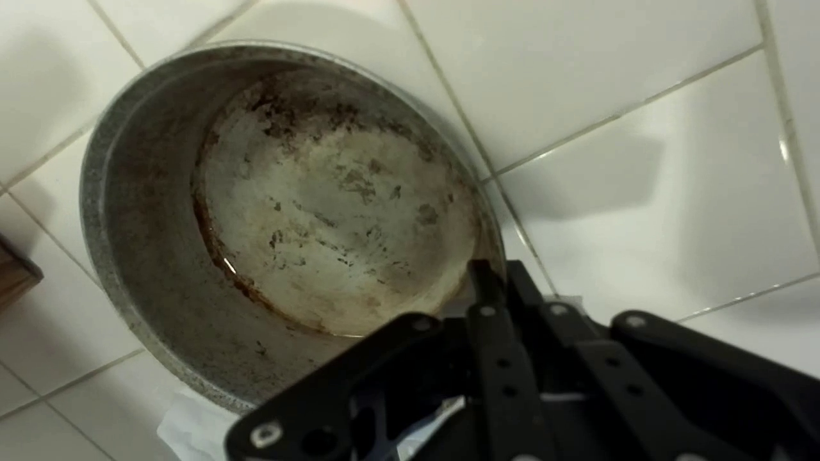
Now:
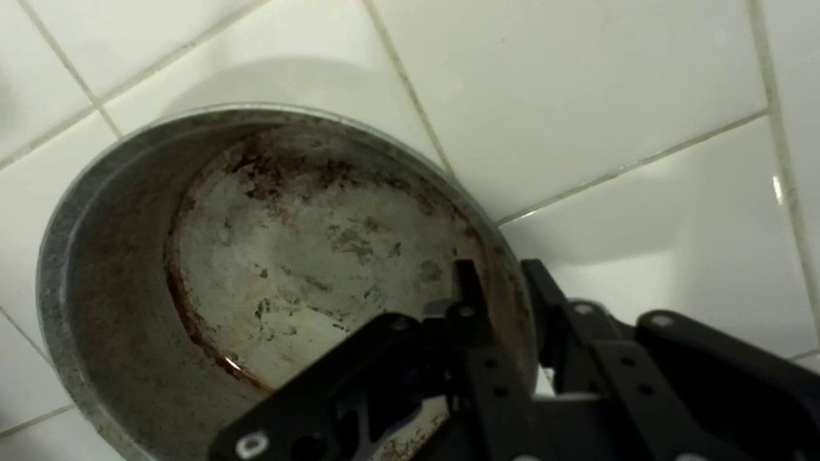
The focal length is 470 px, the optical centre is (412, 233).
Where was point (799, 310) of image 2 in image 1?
[800, 236]
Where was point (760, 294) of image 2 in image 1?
[761, 223]
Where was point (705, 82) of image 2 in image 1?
[701, 21]
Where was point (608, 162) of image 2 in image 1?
[612, 104]
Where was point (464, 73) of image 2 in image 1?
[474, 28]
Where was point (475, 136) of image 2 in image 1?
[487, 87]
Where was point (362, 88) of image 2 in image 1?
[382, 49]
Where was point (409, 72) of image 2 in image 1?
[423, 31]
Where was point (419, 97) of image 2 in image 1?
[434, 54]
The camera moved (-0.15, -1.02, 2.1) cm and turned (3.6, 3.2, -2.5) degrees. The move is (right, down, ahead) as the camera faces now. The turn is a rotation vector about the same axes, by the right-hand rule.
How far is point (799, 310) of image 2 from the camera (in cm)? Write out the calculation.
In image 1: (800, 236)
Lens distortion: small
Corrected for the turn = (800, 236) rotated by (-3.6, -3.2, 2.5) degrees = (758, 281)
Disparity in x = 758 − 799 = -41 px
Pixels from centre = 758 − 412 = 346 px
Depth = (focal length × move right − pixels from centre × move ahead) ÷ disparity = (470 × (-0.15) − 346 × 2.1) ÷ (-41) = (-70.5 − 726.6) ÷ (-41) = -797.1 ÷ (-41) = 19.4 cm
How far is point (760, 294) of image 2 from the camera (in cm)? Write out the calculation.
In image 1: (761, 223)
Lens distortion: small
Corrected for the turn = (761, 223) rotated by (-3.6, -3.2, 2.5) degrees = (722, 266)
Disparity in x = 722 − 760 = -38 px
Pixels from centre = 722 − 412 = 310 px
Depth = (focal length × move right − pixels from centre × move ahead) ÷ disparity = (470 × (-0.15) − 310 × 2.1) ÷ (-38) = (-70.5 − 651) ÷ (-38) = -721.5 ÷ (-38) = 19.0 cm
